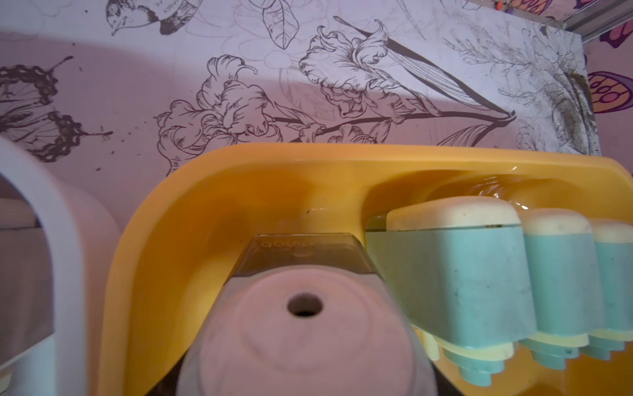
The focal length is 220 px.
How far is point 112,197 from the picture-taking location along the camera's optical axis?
0.408 ft

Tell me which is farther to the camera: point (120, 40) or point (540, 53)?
point (540, 53)

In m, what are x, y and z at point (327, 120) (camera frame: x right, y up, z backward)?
(0.017, 0.052, -0.169)

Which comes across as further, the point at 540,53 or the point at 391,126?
the point at 540,53

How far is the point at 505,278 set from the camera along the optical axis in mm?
95

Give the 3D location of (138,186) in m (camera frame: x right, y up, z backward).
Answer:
(-0.097, 0.004, -0.129)

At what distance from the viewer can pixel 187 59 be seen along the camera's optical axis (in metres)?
0.142

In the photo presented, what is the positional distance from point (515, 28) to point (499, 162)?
0.800 feet

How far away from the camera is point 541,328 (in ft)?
0.352

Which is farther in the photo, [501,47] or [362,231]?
[501,47]

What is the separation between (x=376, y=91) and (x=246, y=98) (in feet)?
0.351

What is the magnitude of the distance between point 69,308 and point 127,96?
0.372ft

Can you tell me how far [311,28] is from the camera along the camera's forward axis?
171 millimetres

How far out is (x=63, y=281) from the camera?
6.5cm

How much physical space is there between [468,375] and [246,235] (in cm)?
12.3

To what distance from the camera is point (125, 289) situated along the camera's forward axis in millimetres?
72

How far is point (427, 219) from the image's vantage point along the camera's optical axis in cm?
10.7

